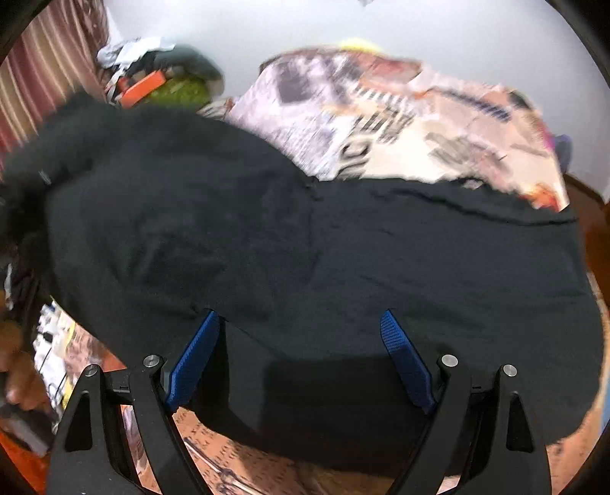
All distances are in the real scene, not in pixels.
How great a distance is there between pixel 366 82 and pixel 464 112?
0.215m

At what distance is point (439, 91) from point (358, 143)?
1.004 feet

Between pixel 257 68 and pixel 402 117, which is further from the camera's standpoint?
pixel 257 68

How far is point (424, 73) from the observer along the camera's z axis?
1.209 feet

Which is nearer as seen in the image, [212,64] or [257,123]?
[257,123]

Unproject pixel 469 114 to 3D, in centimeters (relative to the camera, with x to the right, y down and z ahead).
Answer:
(34.5, -27.7, 31.9)

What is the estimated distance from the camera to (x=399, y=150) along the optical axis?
8.81 inches

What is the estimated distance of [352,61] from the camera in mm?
402

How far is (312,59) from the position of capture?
0.399 metres

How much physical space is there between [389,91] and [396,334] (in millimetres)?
486

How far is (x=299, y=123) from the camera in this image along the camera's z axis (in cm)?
36.0

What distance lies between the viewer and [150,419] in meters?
0.044

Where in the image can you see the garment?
(305, 248)

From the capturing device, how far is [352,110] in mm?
351

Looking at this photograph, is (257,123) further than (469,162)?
Yes

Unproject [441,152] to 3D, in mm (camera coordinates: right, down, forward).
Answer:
(164, -114, 216)

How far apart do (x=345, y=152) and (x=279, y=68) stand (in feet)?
1.058

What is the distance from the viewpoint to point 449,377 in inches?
2.35
